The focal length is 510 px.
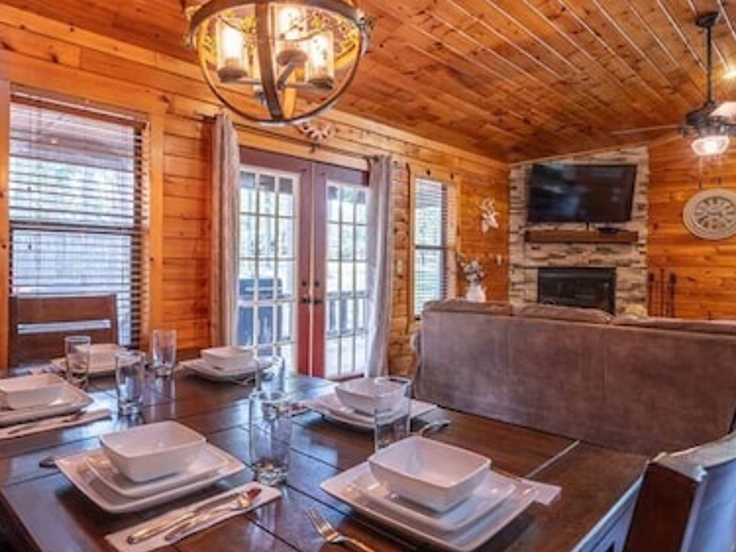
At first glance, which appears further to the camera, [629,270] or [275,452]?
[629,270]

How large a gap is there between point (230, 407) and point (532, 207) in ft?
20.7

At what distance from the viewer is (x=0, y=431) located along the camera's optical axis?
1.26 metres

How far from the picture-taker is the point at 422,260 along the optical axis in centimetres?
572

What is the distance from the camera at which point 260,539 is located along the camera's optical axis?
34.9 inches

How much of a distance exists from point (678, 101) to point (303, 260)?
4319mm

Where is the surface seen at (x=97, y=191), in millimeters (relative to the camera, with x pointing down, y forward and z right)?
(-513, 2894, -1653)

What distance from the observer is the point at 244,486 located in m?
1.07

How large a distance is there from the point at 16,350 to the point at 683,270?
7.18m

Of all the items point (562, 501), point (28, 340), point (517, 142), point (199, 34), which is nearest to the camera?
point (562, 501)

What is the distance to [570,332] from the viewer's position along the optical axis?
3.17 m

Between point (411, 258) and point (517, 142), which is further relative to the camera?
point (517, 142)

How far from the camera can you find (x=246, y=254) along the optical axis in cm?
382

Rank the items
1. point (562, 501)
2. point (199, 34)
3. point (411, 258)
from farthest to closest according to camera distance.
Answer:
point (411, 258)
point (199, 34)
point (562, 501)

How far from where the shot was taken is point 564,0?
3.36m

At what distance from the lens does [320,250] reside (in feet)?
14.5

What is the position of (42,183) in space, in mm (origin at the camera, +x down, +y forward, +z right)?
(-525, 2663, -1859)

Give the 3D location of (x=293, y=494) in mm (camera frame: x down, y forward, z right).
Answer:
(451, 1069, -163)

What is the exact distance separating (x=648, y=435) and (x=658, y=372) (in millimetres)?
338

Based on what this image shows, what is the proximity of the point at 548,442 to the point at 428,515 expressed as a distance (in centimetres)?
64

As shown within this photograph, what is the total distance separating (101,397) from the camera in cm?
162

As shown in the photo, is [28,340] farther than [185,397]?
Yes

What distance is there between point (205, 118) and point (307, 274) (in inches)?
59.6
